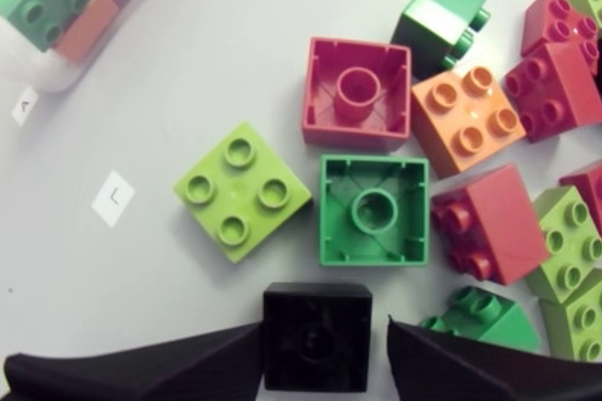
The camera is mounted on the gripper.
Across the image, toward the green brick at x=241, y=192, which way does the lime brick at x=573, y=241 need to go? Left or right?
left

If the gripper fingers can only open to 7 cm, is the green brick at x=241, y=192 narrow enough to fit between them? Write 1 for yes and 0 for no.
1

